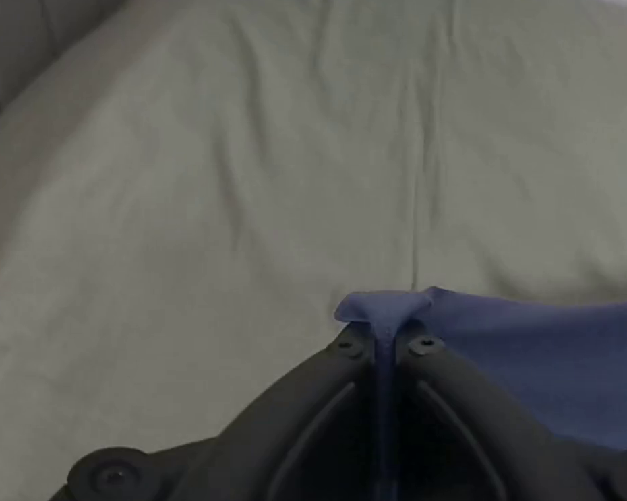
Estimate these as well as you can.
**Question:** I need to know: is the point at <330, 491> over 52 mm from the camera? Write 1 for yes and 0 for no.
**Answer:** 1

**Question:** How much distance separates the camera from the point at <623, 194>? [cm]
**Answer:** 26.0 cm

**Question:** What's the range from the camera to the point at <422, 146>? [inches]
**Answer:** 12.2 in

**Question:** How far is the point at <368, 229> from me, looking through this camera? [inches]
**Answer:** 10.5 in

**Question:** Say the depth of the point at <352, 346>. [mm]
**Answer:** 101 mm

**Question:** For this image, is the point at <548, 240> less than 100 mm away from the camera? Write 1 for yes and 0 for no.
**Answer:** 0

